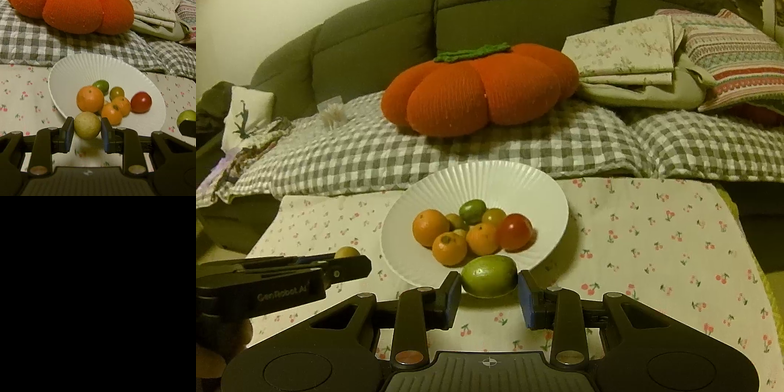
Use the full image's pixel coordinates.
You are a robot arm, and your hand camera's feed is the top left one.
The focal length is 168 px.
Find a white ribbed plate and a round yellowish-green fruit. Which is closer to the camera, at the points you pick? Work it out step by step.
White ribbed plate: pixel (80, 67), depth ≈ 32.2 cm
Round yellowish-green fruit: pixel (87, 125), depth ≈ 14.3 cm
Comparison: 14.3 < 32.2
Closer to the camera: round yellowish-green fruit
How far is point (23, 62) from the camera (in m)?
0.309
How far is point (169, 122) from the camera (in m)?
0.304
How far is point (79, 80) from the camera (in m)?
0.305
